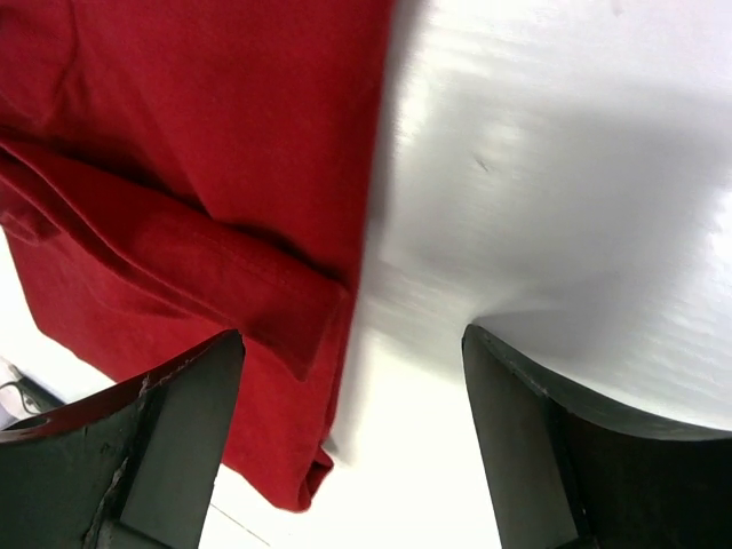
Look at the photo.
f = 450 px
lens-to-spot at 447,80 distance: 106 millimetres
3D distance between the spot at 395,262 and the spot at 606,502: 97 millimetres
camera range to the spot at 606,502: 61 millimetres
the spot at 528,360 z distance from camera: 111 millimetres
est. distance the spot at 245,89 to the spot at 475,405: 114 millimetres
